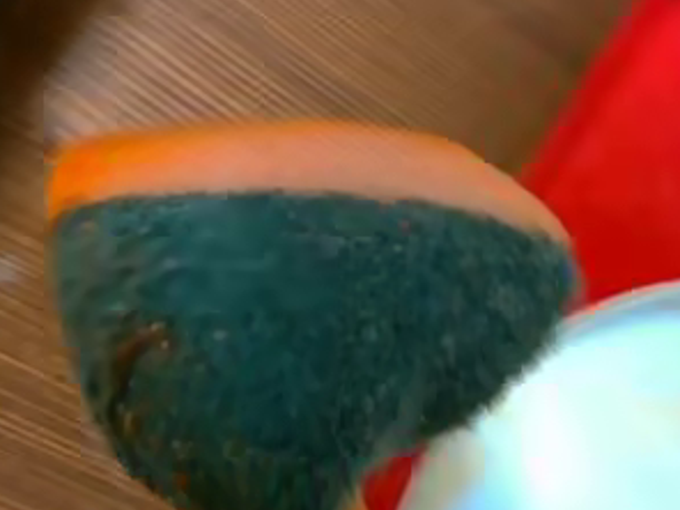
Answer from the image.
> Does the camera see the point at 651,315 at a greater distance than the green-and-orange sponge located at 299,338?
yes
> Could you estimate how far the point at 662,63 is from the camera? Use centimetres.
23.5
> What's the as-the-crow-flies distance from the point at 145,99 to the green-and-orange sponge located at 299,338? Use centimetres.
13.9
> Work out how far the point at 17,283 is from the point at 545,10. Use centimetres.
16.9
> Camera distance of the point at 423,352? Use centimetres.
8.2
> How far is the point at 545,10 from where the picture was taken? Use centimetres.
22.7
